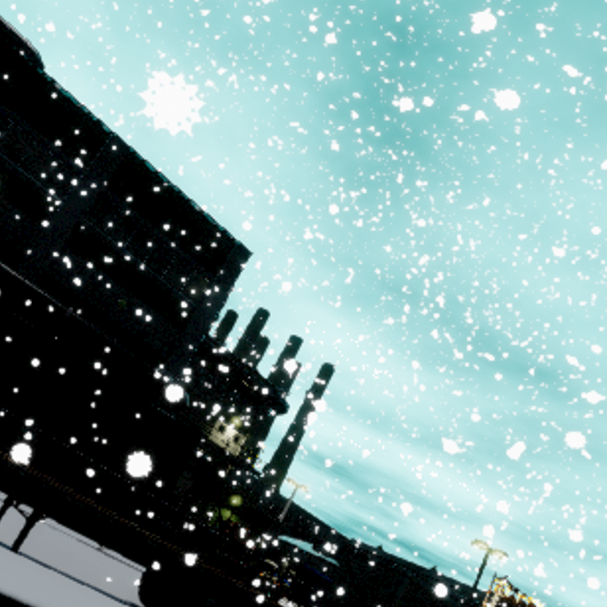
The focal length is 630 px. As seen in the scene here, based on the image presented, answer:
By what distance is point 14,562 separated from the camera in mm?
8839

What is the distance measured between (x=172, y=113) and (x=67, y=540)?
1720 cm

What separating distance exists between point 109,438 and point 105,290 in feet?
26.1

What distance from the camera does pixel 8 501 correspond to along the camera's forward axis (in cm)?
1232

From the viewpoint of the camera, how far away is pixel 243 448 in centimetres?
4647

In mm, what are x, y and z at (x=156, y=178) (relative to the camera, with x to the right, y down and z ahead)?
(-7130, -5876, 29520)

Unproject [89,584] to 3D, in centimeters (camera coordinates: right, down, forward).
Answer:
(-495, 644, 1367)

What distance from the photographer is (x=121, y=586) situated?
15642 millimetres

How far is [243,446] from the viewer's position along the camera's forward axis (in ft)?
165

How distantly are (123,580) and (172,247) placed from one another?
1706 centimetres

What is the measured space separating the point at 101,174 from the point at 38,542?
17.6 m

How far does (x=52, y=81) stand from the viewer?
26549mm

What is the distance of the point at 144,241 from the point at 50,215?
4527 millimetres

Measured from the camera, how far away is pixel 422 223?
6.73 meters

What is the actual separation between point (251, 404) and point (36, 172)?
29.4 m

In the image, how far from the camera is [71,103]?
89.1 ft

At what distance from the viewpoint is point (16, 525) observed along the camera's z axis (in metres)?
14.8

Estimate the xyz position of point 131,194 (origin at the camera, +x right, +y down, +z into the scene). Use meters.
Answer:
(-8.14, -5.01, 28.67)
